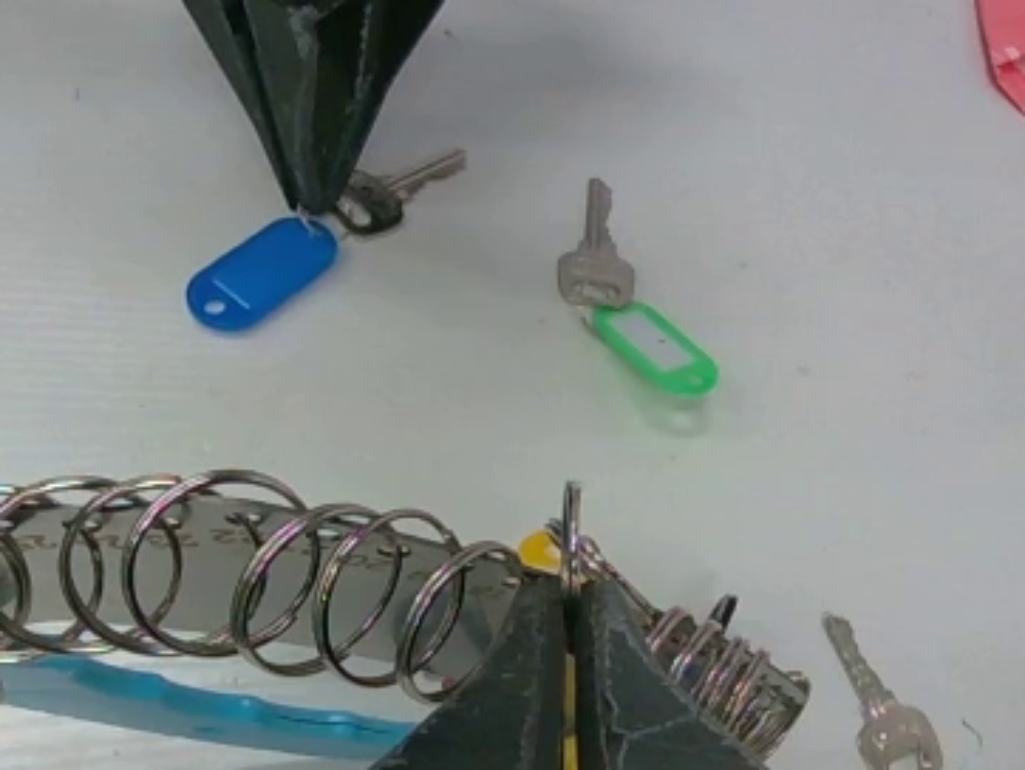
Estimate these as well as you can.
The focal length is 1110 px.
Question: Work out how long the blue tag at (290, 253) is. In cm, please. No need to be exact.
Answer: 5 cm

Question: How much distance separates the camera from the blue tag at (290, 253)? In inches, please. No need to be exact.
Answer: 12 in

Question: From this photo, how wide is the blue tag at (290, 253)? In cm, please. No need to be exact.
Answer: 2 cm

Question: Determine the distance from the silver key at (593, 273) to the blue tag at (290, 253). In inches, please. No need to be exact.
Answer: 4 in

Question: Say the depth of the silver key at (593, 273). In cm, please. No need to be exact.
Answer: 35 cm

